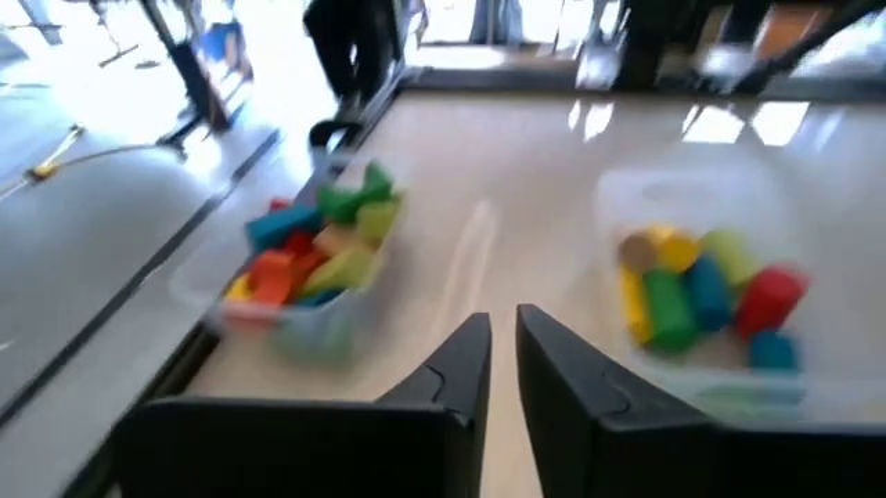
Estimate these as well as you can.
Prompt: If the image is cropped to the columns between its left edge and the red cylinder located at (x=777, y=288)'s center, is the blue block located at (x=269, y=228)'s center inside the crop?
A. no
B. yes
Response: B

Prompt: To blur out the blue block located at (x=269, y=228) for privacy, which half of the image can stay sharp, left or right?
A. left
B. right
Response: B

